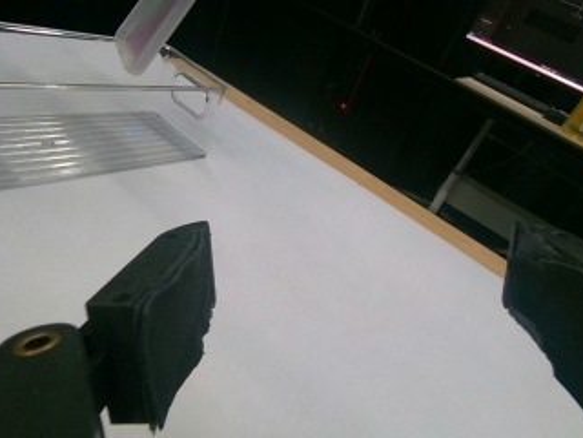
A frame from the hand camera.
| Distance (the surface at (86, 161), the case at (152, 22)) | 12.1 cm |
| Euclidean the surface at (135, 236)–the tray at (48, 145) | 11.8 cm |
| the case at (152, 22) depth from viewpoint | 32.0 cm |
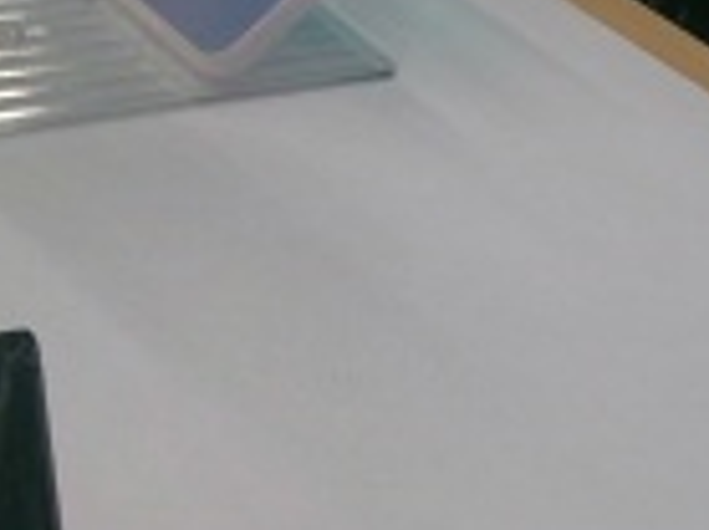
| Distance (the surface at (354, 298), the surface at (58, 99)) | 11.0 cm |
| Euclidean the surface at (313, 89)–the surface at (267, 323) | 12.6 cm |
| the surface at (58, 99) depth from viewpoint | 33.6 cm |
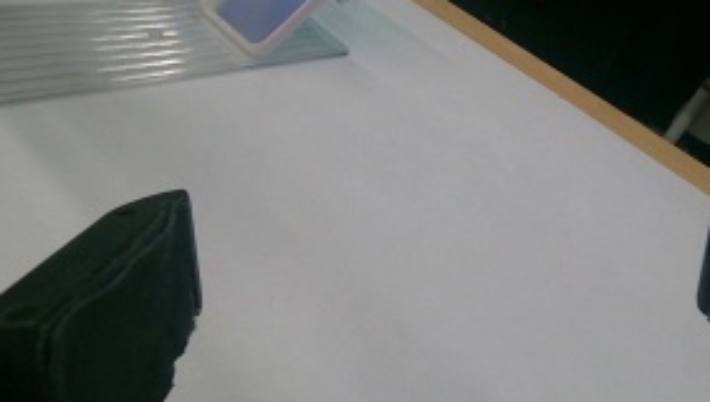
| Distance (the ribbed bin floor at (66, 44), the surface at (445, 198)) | 23.1 cm |
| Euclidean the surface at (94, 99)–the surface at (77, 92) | 1.0 cm |
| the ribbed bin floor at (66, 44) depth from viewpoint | 31.9 cm |
